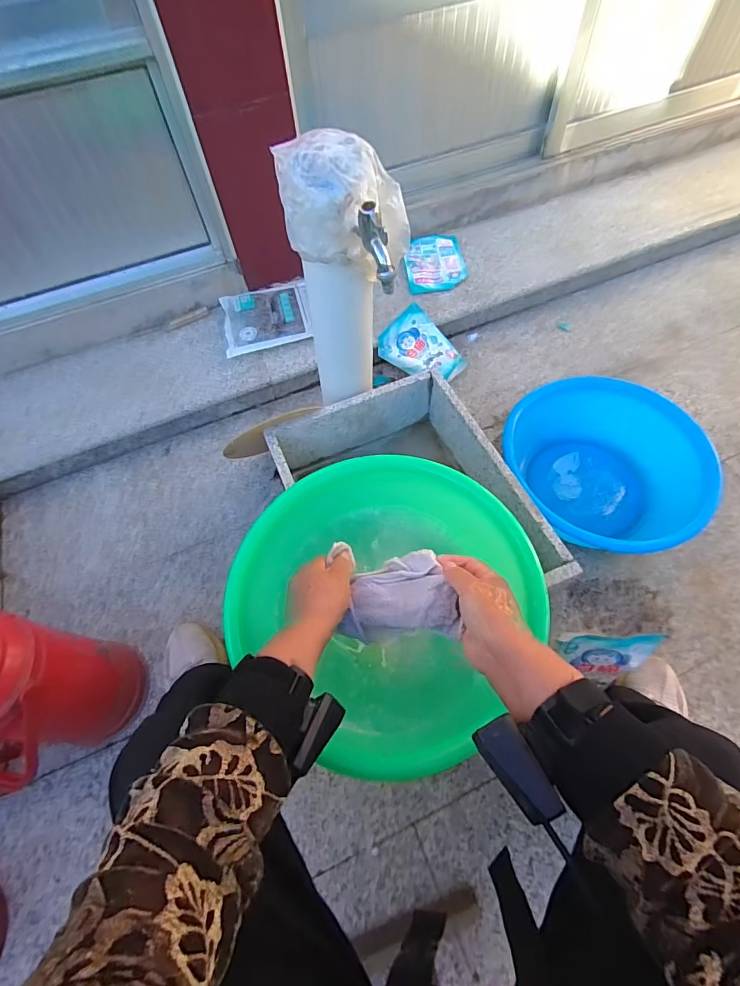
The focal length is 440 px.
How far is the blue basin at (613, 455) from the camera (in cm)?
89.0
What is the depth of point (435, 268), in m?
1.163
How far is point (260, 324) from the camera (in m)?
1.064
